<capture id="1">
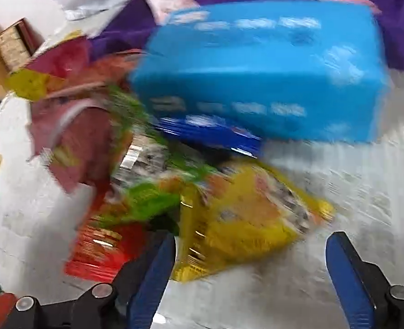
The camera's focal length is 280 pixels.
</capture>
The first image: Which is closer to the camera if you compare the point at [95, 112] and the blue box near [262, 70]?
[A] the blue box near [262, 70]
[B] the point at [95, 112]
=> [A]
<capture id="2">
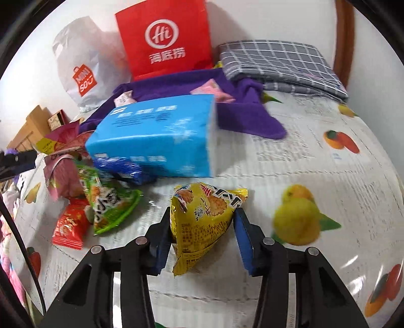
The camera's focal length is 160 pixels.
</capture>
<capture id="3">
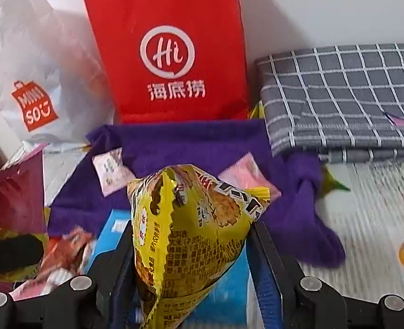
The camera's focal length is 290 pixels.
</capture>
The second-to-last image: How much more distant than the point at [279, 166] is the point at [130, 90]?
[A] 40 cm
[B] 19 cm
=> [B]
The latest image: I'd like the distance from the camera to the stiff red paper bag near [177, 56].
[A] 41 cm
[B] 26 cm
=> [A]
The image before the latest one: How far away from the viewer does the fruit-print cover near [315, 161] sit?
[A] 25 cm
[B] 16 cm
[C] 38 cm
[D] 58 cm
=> [B]
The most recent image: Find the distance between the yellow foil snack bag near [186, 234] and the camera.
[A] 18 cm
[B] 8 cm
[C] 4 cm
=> [B]
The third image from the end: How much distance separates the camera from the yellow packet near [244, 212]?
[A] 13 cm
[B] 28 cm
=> [A]
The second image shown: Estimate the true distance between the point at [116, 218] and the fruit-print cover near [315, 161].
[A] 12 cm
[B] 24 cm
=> [B]
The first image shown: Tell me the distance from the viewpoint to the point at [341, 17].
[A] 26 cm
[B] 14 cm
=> [B]
